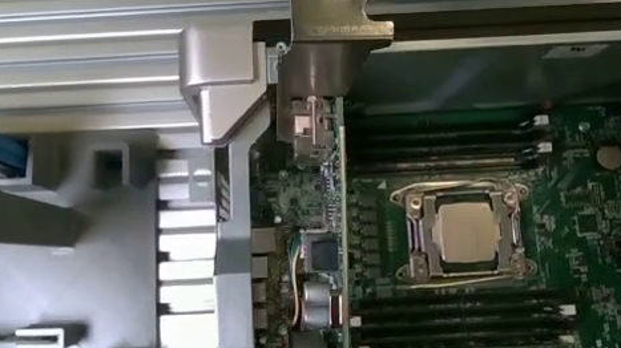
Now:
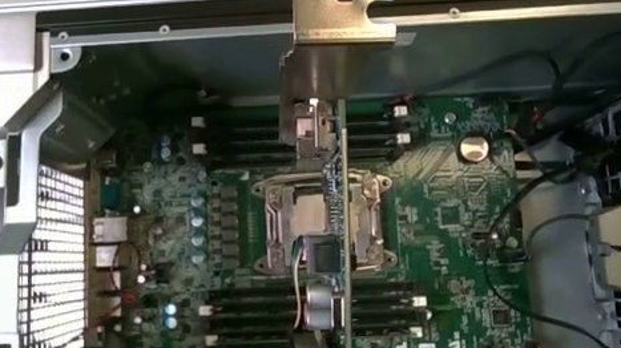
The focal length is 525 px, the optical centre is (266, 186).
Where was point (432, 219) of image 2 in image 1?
[570, 228]
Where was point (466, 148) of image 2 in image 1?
[602, 156]
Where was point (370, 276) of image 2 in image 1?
[509, 285]
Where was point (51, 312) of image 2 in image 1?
hidden
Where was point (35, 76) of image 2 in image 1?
[252, 87]
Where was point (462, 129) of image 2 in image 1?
[595, 138]
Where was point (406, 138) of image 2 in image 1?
[548, 147]
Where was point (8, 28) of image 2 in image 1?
[221, 38]
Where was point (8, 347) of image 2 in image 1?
out of view
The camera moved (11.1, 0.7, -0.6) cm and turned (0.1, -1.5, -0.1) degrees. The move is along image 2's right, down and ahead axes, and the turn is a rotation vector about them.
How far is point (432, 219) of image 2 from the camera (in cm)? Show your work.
Match in image 1: (570, 228)
Lens distortion: small
With the camera's turn undone = (570, 228) rotated by (-0.1, 1.5, 0.1) degrees = (589, 230)
Disparity in x = 589 - 432 = 157 px
Pixels from centre = 589 - 266 = 323 px
Depth = (focal length * move right - pixels from centre * move ahead) / disparity = (525 * 11.1 - 323 * (-0.6)) / 157 = (5827.5 - (-193.8)) / 157 = 6021.3 / 157 = 38.4 cm
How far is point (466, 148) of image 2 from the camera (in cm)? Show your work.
Match in image 1: (602, 156)
Lens distortion: small
With the camera's turn undone = (602, 156) rotated by (-0.1, 1.5, 0.1) degrees = (622, 157)
Disparity in x = 622 - 466 = 156 px
Pixels from centre = 622 - 266 = 356 px
Depth = (focal length * move right - pixels from centre * move ahead) / disparity = (525 * 11.1 - 356 * (-0.6)) / 156 = (5827.5 - (-213.6)) / 156 = 6041.1 / 156 = 38.7 cm
